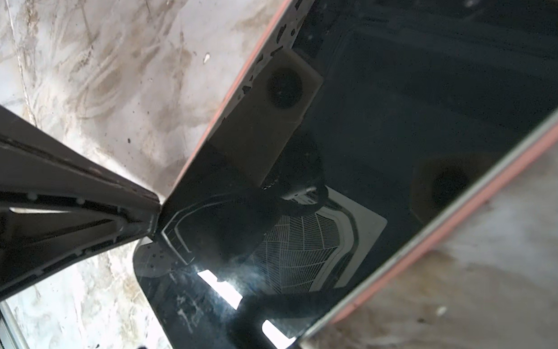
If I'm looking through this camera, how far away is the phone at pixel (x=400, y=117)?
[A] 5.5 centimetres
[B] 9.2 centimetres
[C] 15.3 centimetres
[B] 9.2 centimetres
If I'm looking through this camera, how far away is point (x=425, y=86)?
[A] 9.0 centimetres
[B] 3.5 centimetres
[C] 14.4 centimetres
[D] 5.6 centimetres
[A] 9.0 centimetres
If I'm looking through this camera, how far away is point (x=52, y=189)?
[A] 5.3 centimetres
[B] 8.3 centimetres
[B] 8.3 centimetres
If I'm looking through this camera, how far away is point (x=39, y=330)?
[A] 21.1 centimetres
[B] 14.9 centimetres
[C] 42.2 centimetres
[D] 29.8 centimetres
[A] 21.1 centimetres
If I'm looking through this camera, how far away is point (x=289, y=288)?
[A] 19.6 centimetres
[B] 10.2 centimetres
[B] 10.2 centimetres
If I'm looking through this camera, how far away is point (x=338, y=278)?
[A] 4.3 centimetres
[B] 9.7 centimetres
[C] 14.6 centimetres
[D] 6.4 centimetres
[B] 9.7 centimetres
